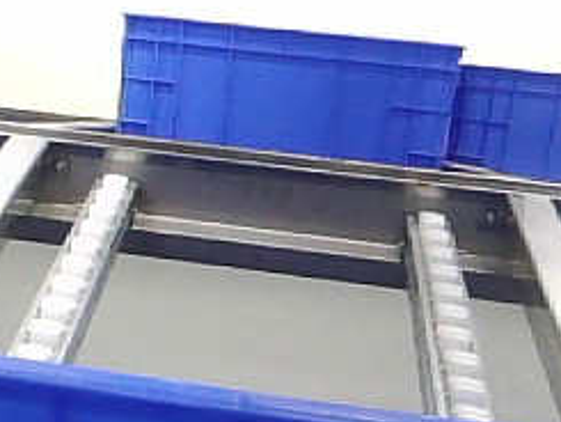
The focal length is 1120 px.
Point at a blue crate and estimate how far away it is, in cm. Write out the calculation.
Location: (202, 81)
Opposite edges: (123, 72), (451, 108)
Apparent span = √((451 - 123)² + (108 - 72)²) = 330 px
True span ≈ 42.8 cm
Depth = focal length · true span / apparent span = 1120 · 42.8 / 330 = 145.3 cm
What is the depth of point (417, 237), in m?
1.052
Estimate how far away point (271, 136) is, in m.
1.498
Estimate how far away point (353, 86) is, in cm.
146.0
